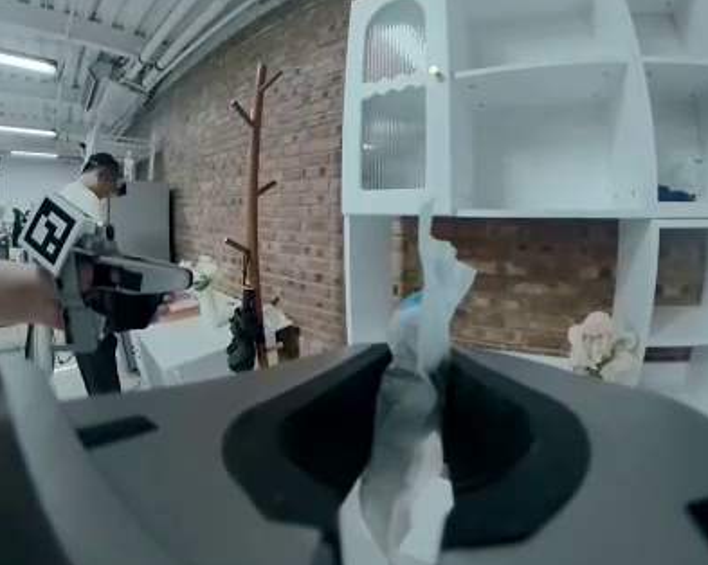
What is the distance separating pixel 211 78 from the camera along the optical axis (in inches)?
63.81

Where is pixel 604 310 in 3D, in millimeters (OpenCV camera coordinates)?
(734, 131, 629)

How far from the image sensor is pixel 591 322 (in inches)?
17.65

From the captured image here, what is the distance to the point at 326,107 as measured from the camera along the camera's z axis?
3.426ft

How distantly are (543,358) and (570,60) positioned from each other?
32.00 inches

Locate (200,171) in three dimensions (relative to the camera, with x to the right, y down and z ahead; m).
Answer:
(-1.159, -0.747, 1.820)

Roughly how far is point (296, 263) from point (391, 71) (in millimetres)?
983

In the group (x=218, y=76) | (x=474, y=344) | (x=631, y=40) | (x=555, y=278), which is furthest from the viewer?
(x=218, y=76)

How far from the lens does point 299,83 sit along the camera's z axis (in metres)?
1.111

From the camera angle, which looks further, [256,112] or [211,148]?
[211,148]

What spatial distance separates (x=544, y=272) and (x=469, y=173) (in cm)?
39.7

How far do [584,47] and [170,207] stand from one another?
118.31 inches

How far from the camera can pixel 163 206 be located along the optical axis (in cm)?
210.6

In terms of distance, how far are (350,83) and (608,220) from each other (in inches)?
33.16

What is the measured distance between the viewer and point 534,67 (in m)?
0.355

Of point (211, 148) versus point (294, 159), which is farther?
point (211, 148)

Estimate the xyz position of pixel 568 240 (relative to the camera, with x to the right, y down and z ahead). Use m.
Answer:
(0.626, -0.095, 0.646)

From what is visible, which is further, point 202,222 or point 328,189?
point 202,222

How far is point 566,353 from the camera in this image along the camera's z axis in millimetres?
727

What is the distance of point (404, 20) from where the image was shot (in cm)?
47.0

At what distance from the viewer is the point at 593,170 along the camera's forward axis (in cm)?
49.8

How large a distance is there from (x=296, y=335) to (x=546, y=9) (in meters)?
1.694

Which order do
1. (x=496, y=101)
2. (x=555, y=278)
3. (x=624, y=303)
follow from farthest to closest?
(x=555, y=278)
(x=496, y=101)
(x=624, y=303)
